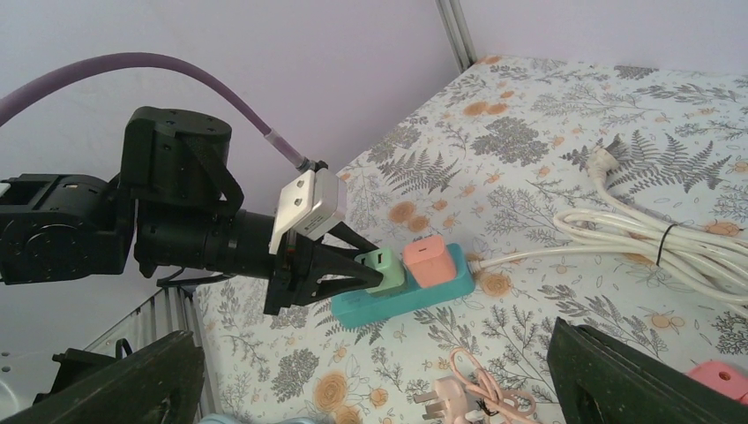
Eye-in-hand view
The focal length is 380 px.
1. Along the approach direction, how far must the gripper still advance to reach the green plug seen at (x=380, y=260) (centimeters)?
Around 23.7 cm.
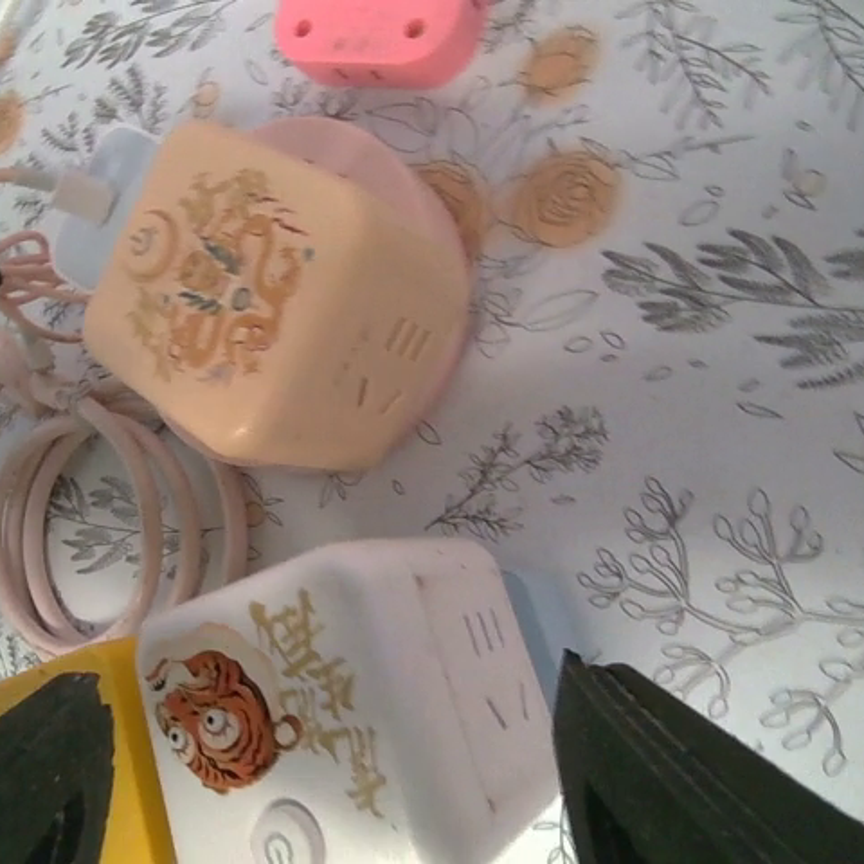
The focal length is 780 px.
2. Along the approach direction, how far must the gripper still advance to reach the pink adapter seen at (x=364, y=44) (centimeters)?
Around 18.3 cm.
